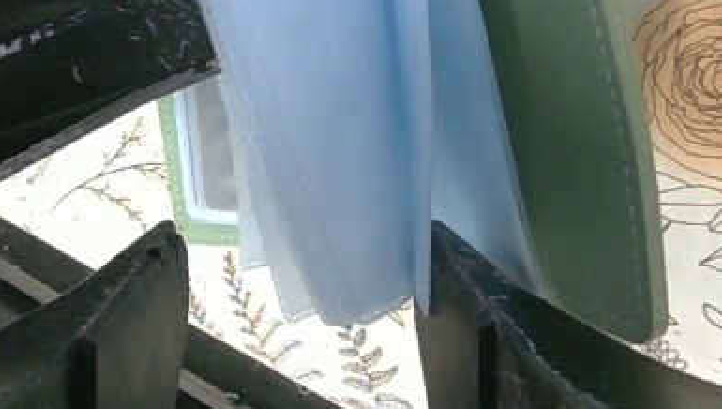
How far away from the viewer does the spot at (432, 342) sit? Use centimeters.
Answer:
The spot at (432, 342) sits about 12.6 centimeters away.
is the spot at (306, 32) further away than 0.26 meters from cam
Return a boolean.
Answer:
False
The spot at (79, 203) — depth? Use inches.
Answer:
10.5 inches.
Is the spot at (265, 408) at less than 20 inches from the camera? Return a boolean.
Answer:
True
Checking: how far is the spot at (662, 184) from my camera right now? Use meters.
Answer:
Its depth is about 0.166 meters.
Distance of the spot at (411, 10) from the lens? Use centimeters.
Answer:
The spot at (411, 10) sits about 13.0 centimeters away.
